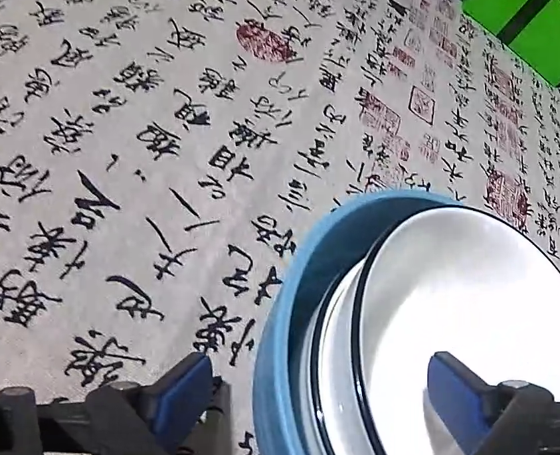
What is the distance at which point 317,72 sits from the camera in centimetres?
33.1

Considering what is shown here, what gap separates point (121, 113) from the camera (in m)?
0.237

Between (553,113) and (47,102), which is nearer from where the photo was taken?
(47,102)

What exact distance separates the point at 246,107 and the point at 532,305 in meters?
0.186

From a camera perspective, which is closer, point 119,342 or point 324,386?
point 324,386

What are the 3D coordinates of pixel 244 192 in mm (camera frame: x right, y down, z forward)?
(-17, -17, 243)

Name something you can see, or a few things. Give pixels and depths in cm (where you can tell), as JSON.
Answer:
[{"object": "calligraphy tablecloth", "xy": [73, 143], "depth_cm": 21.5}, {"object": "white bowl", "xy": [471, 303], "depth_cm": 17.4}, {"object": "blue bowl", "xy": [289, 329]}]

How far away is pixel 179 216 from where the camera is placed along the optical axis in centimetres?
22.1

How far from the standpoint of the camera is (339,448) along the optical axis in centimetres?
10.9

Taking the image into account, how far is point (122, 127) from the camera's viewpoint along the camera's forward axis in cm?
23.2

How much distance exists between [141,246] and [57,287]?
4.2 cm

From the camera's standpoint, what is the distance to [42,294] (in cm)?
17.4

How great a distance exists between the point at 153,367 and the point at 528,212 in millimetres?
319

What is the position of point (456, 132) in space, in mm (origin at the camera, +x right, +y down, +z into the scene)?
(140, -77, 375)

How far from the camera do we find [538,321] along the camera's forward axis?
0.168 meters

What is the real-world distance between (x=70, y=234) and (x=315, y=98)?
184 millimetres

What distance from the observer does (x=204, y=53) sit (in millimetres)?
289

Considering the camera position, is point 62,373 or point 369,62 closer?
point 62,373
